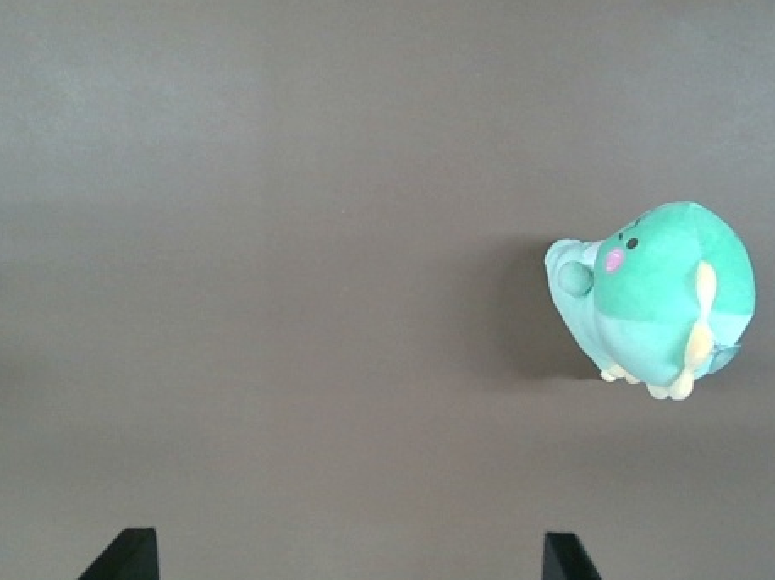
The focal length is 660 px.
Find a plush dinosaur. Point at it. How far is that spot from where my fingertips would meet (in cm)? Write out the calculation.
Where the fingertips would meet: at (357, 548), depth: about 16.4 cm
Plush dinosaur: at (657, 298), depth: about 42.1 cm
Ahead = object depth - fingertip depth = 42.1 - 16.4 = 25.7 cm
Right of the fingertips: about 17.6 cm
Down from the fingertips: about -6.7 cm
Distance = sqrt(ahead^2 + right^2 + down^2) = sqrt(25.7^2 + 17.6^2 + (-6.7)^2) = 31.9 cm
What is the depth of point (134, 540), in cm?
14.1
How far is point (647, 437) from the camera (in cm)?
61.6
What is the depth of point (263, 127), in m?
0.572
